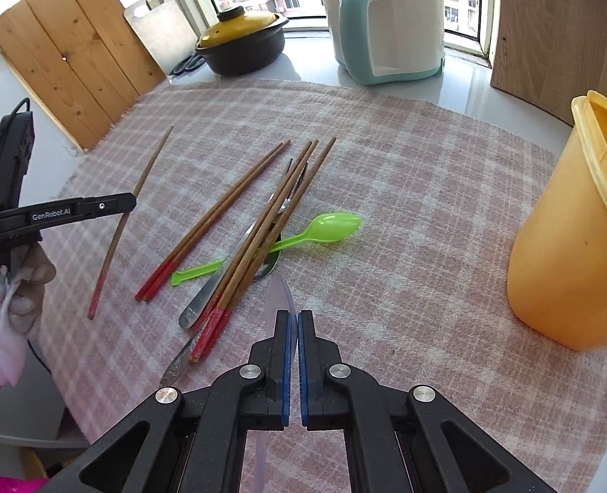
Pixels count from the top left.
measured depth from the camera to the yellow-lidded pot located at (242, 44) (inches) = 13.1
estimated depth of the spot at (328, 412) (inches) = 2.6
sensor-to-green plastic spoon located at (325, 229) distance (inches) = 7.9
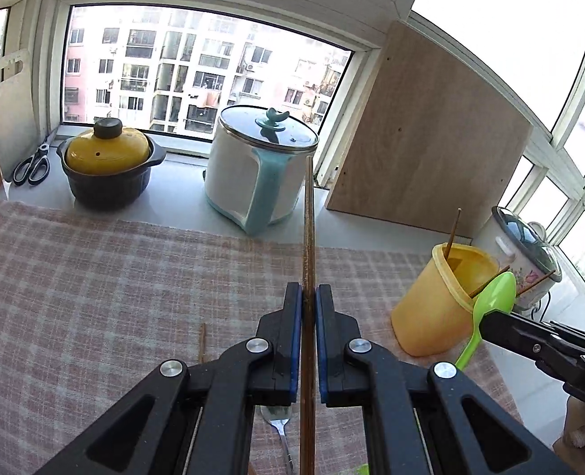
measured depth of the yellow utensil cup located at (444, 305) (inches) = 11.1
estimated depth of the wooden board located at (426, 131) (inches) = 19.5
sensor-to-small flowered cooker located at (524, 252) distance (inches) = 16.9
